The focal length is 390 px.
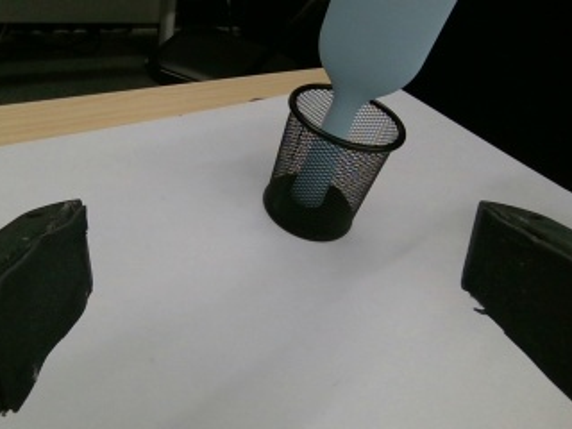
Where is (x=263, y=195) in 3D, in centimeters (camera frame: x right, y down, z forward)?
(-2.1, -1.7, 35.1)

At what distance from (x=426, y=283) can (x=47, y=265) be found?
1.020 feet

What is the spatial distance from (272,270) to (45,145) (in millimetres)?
226

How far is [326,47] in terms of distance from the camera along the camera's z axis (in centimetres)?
26.9

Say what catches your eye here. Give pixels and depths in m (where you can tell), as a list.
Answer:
- black mesh cup (335, 168)
- light blue hairbrush (372, 45): 0.252 m

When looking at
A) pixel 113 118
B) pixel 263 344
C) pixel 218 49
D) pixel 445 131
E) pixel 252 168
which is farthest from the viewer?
pixel 218 49

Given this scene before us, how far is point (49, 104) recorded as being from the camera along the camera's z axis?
39.8 cm

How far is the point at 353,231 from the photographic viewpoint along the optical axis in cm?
35.3

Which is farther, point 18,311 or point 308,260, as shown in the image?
point 308,260

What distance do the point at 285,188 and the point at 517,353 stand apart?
214 millimetres

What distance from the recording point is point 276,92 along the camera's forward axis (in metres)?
0.569

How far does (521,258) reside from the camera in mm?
82

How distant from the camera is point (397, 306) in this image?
30.4 centimetres

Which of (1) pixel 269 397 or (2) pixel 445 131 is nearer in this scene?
(1) pixel 269 397

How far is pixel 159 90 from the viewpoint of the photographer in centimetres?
48.4

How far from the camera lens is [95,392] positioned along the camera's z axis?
19.6cm

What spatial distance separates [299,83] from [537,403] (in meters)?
0.500

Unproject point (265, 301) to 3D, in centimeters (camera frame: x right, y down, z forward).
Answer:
(-1.5, 6.1, 27.1)
